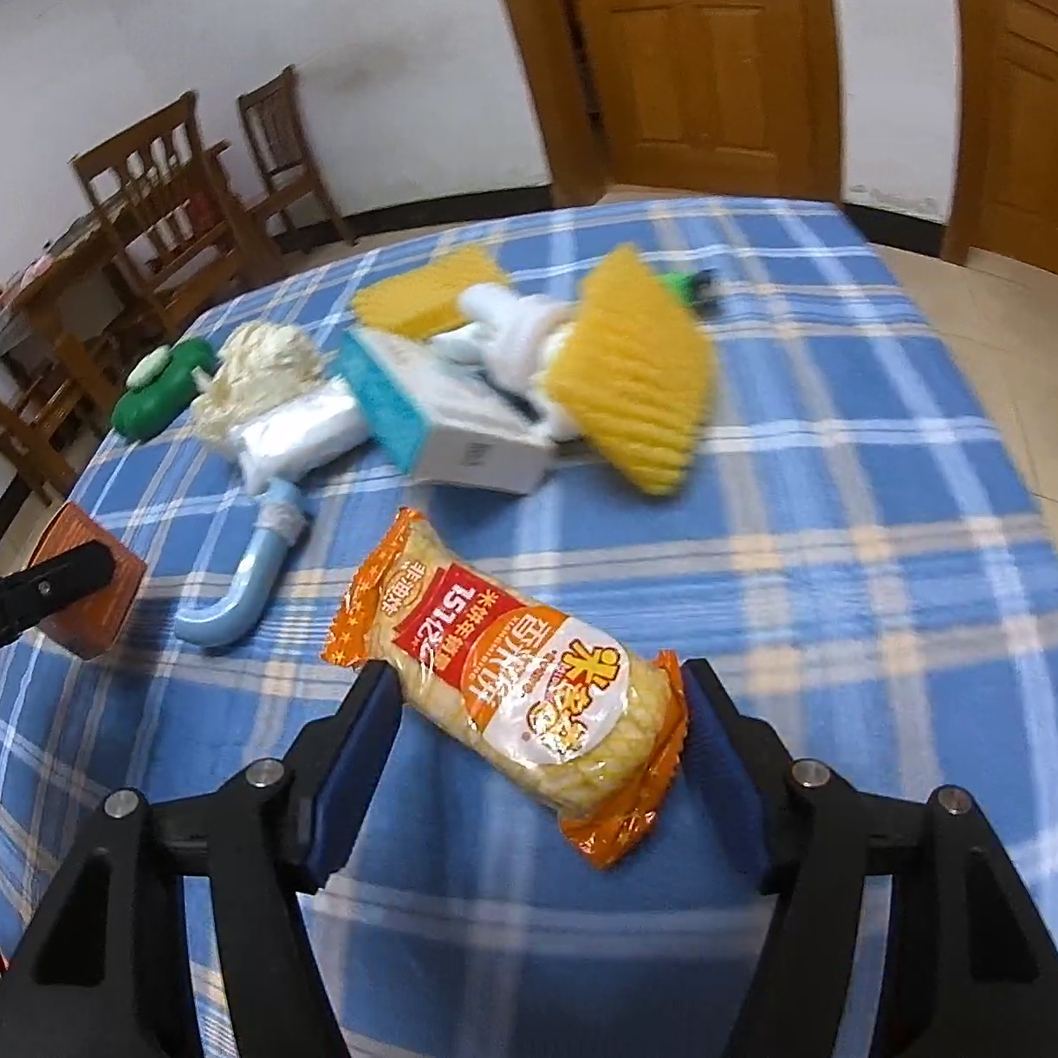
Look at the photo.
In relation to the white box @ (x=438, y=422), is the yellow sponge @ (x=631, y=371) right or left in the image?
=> right
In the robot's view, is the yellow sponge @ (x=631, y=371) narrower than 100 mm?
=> yes
